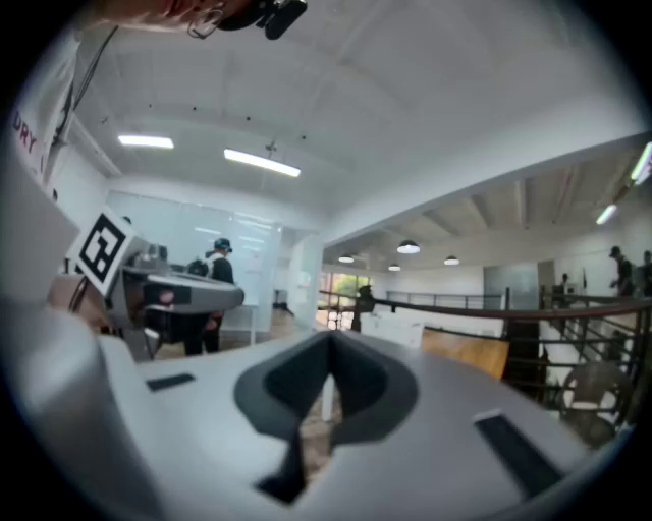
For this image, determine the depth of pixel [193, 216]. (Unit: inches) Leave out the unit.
100.0

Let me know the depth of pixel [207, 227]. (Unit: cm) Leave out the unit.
266.4

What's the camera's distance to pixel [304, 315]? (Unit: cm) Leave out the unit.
368.8

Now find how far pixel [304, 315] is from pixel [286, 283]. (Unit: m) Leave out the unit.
2.698

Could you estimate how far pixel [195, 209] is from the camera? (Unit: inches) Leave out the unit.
101.1

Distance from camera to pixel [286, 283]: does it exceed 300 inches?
Nope

